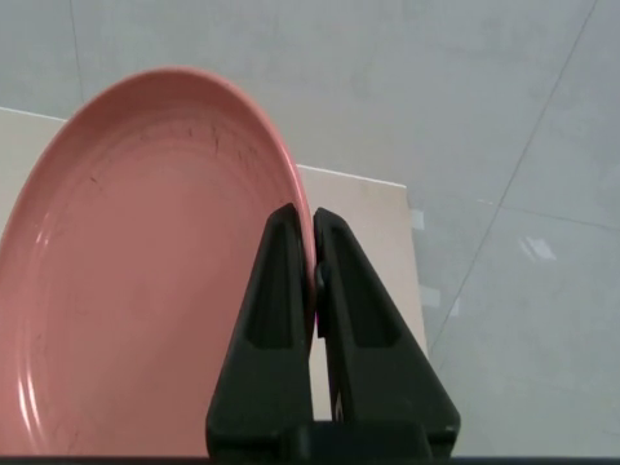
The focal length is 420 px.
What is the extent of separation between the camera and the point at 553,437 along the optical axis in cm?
112.7

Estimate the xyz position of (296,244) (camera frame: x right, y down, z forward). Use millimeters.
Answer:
(-4, 3, 104)

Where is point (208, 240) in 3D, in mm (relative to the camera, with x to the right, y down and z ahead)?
(-38, 3, 152)

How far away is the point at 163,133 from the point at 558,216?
0.78 meters

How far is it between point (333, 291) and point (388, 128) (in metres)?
0.66

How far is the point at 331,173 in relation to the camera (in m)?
0.75

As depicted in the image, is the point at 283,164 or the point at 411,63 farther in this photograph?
the point at 411,63

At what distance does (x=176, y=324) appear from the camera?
0.15 m

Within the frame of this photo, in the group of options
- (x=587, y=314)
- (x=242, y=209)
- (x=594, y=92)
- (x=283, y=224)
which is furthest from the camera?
(x=587, y=314)

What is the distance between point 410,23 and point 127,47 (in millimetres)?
457

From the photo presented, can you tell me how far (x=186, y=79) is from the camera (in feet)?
0.49

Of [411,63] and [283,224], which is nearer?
[283,224]

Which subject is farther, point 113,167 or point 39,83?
point 39,83

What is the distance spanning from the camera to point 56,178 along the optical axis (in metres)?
0.18

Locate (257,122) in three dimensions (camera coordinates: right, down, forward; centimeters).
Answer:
(-1.7, -3.5, 13.1)

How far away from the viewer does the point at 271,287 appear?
0.09 meters

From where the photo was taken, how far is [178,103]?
0.16 metres

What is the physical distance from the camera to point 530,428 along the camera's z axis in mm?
1114

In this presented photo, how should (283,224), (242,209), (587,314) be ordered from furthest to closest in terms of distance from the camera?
(587,314) > (242,209) > (283,224)

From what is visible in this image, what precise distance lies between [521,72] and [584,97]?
3.99 inches

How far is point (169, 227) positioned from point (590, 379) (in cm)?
112.9

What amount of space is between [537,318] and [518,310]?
44mm

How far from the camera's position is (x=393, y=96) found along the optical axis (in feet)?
2.23
